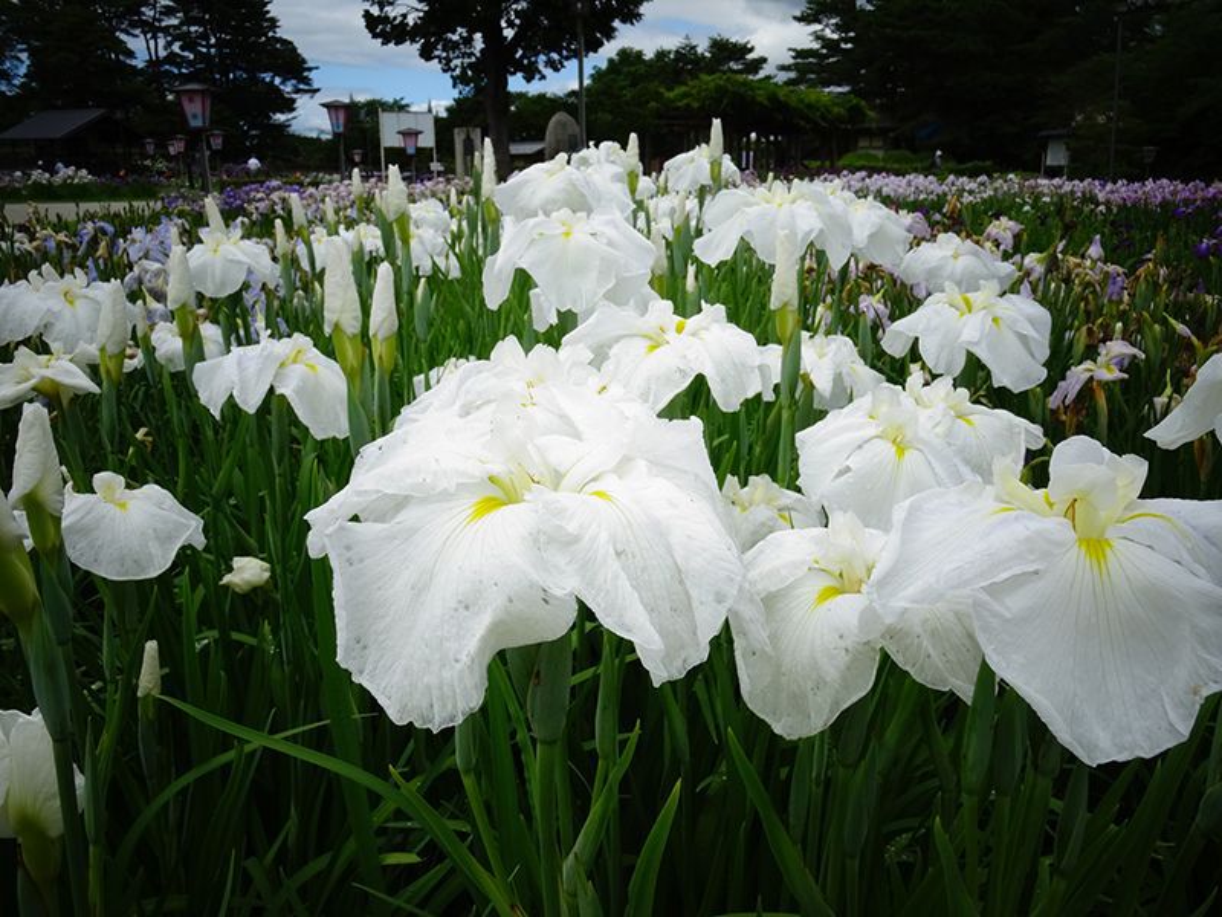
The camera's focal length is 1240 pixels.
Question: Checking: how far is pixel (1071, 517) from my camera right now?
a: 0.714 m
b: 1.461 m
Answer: a: 0.714 m

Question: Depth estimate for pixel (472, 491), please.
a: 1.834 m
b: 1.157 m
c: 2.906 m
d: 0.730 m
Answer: d: 0.730 m

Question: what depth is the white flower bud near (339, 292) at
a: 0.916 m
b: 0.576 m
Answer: a: 0.916 m

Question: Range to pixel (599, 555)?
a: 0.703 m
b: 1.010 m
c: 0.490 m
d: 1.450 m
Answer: a: 0.703 m

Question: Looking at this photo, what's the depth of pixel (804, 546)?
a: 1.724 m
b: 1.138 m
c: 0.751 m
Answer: c: 0.751 m

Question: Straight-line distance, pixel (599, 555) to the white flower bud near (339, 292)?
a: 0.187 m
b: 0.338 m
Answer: b: 0.338 m

